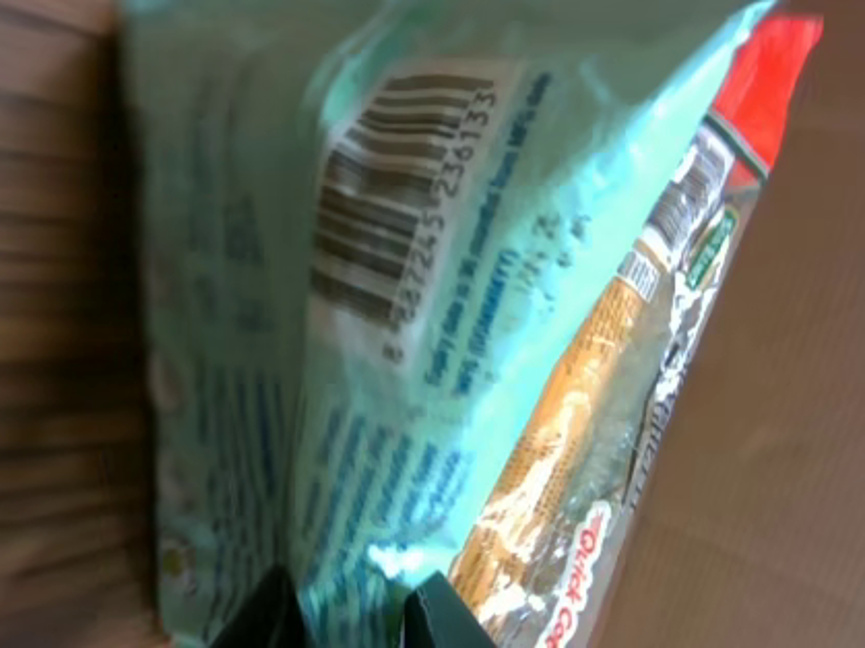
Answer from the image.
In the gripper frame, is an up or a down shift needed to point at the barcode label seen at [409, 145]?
For pointing at the barcode label seen at [409, 145], the required vertical shift in the end effector's frame is up.

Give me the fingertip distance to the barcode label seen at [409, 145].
About 2.4 inches from the barcode label seen at [409, 145].

